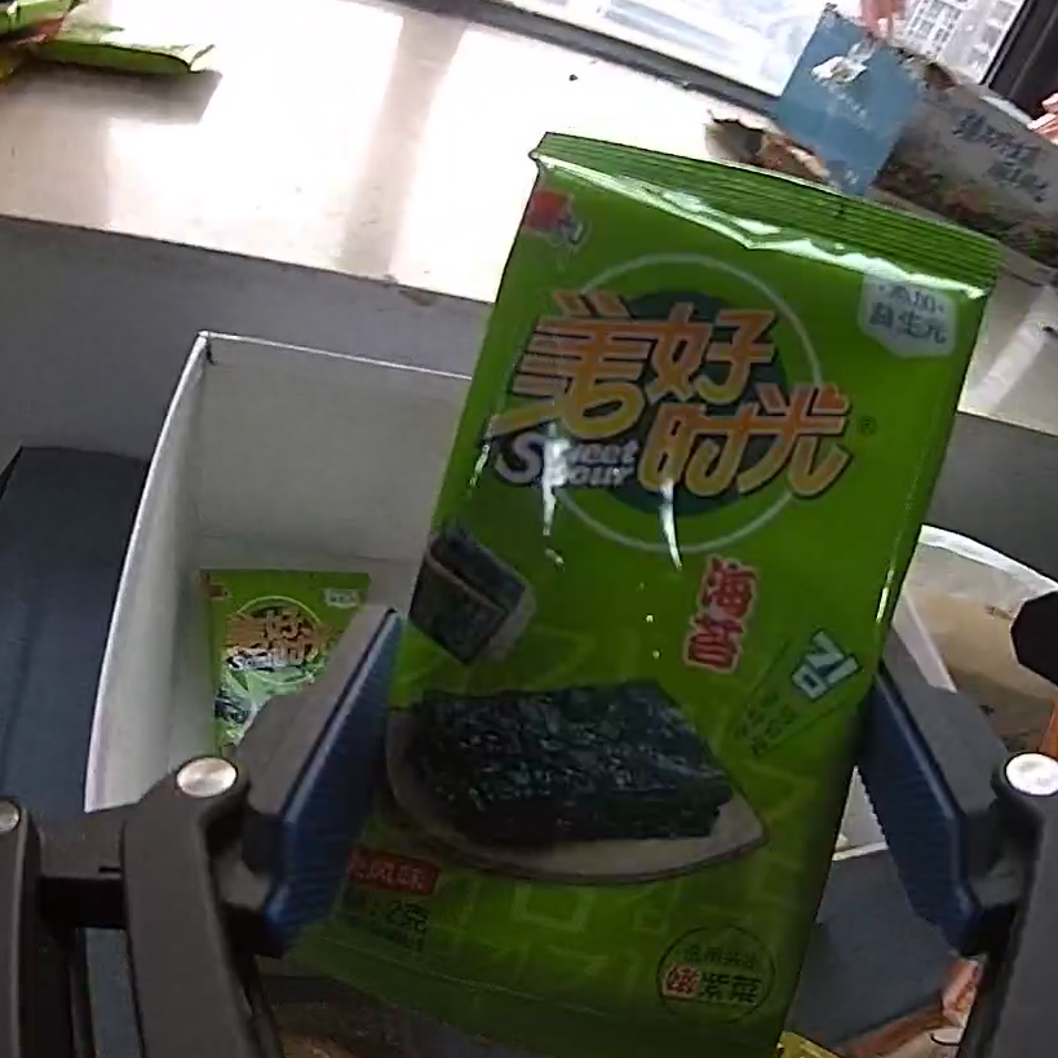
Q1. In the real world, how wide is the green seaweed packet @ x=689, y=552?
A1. Roughly 0.066 m.

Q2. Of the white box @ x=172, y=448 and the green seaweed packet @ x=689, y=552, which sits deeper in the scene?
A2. The white box.

